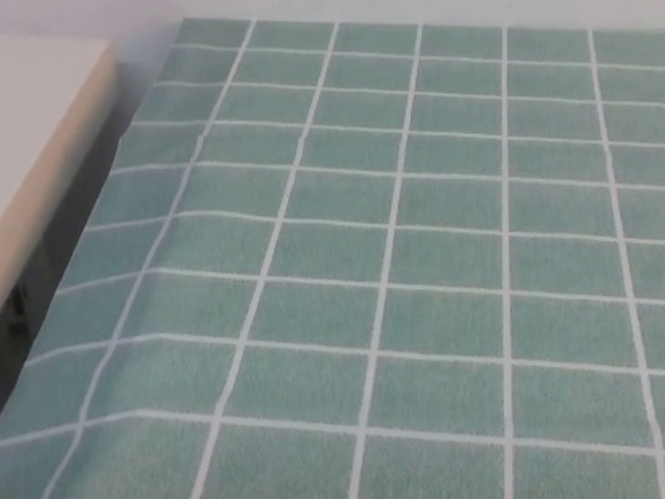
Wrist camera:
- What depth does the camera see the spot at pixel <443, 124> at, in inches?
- 17.9 in
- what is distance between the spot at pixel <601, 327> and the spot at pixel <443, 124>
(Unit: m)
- 0.147 m
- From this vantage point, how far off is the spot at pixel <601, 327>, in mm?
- 345 mm
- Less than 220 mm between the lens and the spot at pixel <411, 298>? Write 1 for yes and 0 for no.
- 0
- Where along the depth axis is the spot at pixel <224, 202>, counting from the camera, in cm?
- 41.1 cm
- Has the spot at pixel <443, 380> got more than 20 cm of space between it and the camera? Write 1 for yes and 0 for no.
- 1
